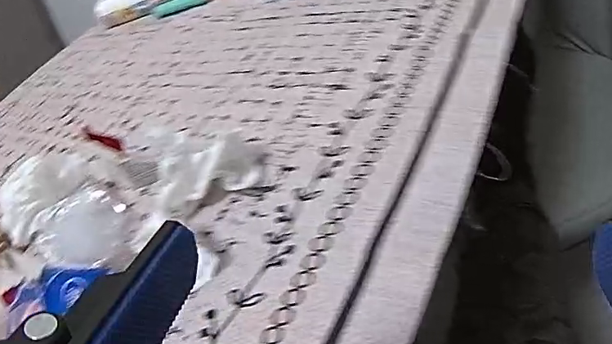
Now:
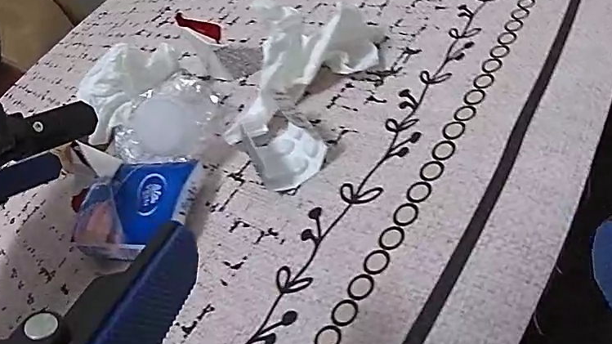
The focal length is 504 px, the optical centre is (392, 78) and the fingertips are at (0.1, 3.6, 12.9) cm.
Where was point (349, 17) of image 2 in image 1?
[233, 140]
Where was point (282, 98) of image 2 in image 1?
[177, 216]
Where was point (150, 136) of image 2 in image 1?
[68, 245]
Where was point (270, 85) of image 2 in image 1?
[166, 202]
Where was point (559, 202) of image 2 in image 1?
[408, 304]
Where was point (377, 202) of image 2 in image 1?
[260, 305]
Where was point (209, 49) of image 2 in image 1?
[113, 163]
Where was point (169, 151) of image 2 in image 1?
[84, 258]
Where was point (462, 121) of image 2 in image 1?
[329, 235]
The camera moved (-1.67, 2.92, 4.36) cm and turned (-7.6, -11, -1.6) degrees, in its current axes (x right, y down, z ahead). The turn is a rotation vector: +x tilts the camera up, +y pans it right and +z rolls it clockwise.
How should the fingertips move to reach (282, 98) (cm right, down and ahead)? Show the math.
Same point in image 1: (177, 216)
Lens distortion: too large to triangulate
Depth by eye ≈ 24.5 cm
Right of the camera ≈ -5.5 cm
Down from the camera ≈ 1.0 cm
Offset = (right, down, depth) - fingertips = (-5.5, 1.0, 24.5) - (0.1, 3.6, 12.9) = (-5.6, -2.6, 11.6) cm
Between the fingers? no
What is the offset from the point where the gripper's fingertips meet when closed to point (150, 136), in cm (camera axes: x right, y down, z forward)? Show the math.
Same point in image 1: (68, 245)
Lens distortion: too large to triangulate
Depth by eye ≈ 23.7 cm
Right of the camera ≈ -12.5 cm
Down from the camera ≈ 3.0 cm
Offset = (right, down, depth) - fingertips = (-12.5, 3.0, 23.7) - (0.1, 3.6, 12.9) = (-12.6, -0.6, 10.8) cm
Between the fingers? no
